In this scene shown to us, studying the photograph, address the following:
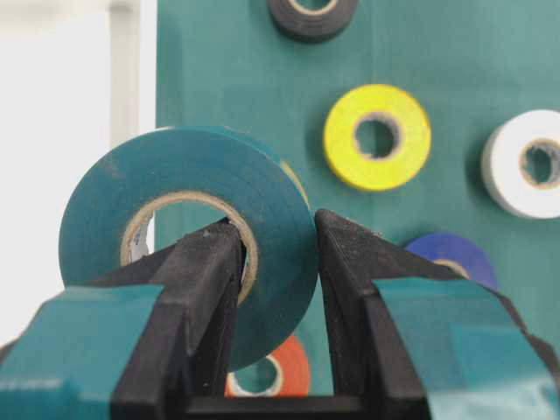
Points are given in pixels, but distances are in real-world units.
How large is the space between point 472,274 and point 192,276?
12.82 inches

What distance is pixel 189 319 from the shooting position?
8.7 centimetres

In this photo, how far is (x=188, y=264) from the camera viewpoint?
0.370 feet

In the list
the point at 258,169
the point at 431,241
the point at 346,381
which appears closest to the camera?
the point at 346,381

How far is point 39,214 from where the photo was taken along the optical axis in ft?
1.31

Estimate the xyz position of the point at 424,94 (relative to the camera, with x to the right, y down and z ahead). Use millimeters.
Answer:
(114, -83, 414)

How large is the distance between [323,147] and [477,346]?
34.0 cm

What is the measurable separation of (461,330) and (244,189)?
7.9 centimetres

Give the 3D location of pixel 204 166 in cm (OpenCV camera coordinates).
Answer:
(-1.7, -1.0, 14.4)

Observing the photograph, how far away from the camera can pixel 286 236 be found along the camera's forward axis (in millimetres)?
152

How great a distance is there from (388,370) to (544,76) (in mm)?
411

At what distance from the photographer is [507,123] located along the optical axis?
1.299 ft

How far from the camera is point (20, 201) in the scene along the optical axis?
1.310 ft

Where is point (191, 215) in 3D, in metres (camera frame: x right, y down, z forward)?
(-0.059, 0.007, 0.405)

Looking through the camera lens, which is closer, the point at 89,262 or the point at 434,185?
the point at 89,262

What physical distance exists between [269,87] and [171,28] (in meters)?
0.09

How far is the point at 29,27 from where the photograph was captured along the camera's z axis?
41.0 centimetres

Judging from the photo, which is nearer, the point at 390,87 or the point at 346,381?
the point at 346,381

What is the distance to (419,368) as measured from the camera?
0.233 feet

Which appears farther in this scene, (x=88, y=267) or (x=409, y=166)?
(x=409, y=166)

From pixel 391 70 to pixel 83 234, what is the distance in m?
0.32

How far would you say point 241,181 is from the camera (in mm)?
146

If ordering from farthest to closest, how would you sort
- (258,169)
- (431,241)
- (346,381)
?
(431,241) > (258,169) > (346,381)
